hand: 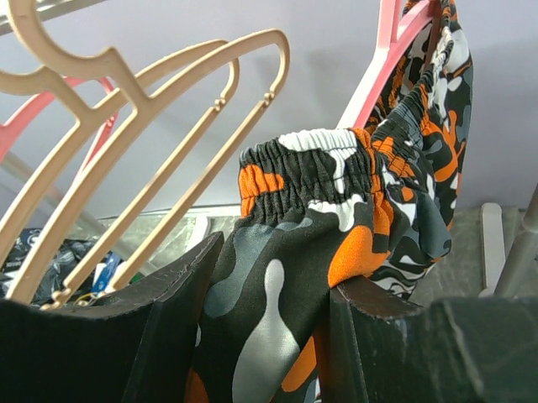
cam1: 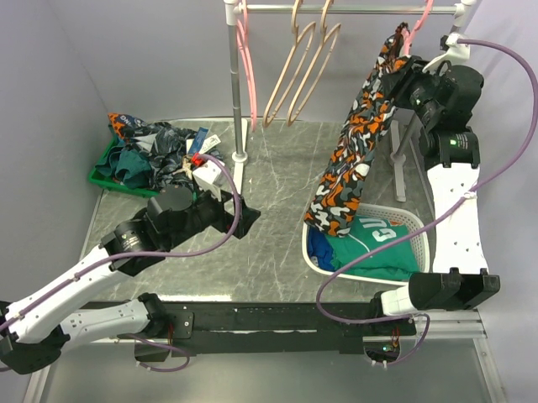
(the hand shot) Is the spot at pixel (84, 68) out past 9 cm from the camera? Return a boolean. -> True
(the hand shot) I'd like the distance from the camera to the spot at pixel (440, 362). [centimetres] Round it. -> 3 cm
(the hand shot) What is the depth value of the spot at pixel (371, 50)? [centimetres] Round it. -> 43 cm
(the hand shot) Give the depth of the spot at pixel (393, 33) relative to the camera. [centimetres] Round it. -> 17 cm
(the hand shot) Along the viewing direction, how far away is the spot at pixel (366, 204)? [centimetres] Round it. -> 11 cm
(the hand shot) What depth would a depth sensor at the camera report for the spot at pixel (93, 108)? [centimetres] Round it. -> 30 cm
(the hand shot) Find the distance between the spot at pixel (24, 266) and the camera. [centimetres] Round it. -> 25 cm
